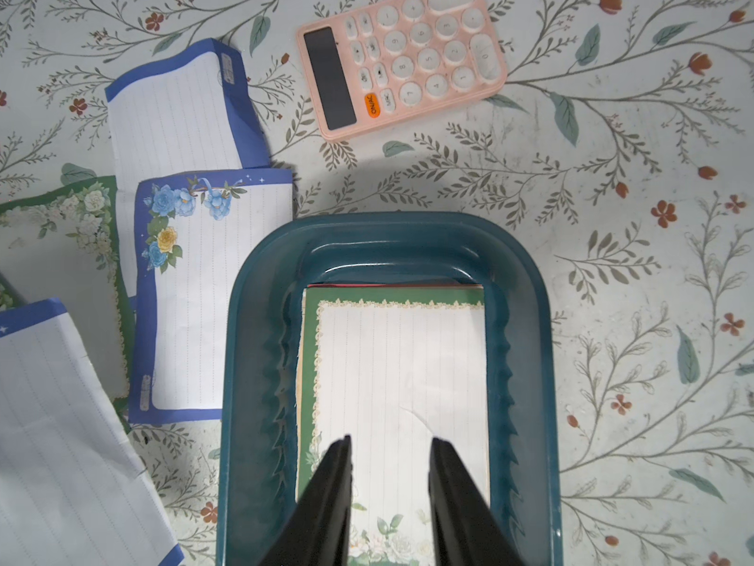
(1) Range to the peach calculator, in cm?
Solution: 22.7 centimetres.
(2) My hand camera: how far up or down to the peach calculator from my aim, in cm?
Solution: Up 11.7 centimetres.
